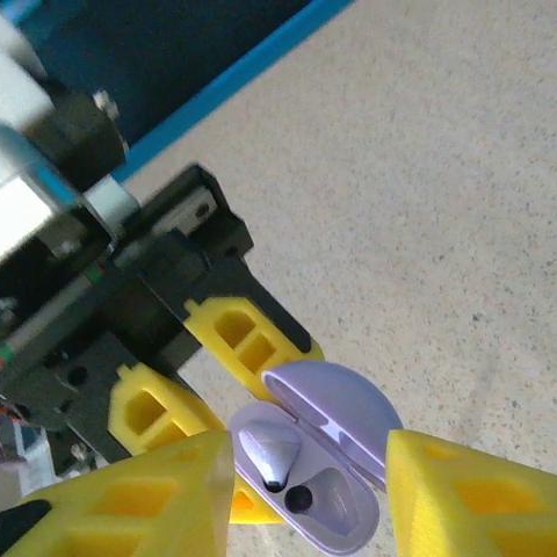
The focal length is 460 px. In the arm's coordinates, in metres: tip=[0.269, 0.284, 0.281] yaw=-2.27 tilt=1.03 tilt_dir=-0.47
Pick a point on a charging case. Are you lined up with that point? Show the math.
Charging case: at (342, 418)
Going straight down, the gripper lands at: (351, 472)
Gap right in the image ≈ 0.003 m
Gap up in the image ≈ 0.010 m
Image right, in the arm's axes = (cos(yaw), sin(yaw)) = (cos(-2.27), sin(-2.27)) = (-0.644, -0.765)
Image up, in the arm's axes = (-sin(yaw), cos(yaw)) = (0.765, -0.644)
Move = gap right × image right + gap up × image up = 0.003 × (-0.644, -0.765) + 0.010 × (0.765, -0.644) = (0.006, -0.009) m
Target = tip + move = (0.269, 0.284) + (0.006, -0.009) = (0.275, 0.275) m
Distance to move = √(0.006² + (-0.009)²) = 0.011 m
Lined up (within 0.02 m)? 0.011 < 0.02, so yes
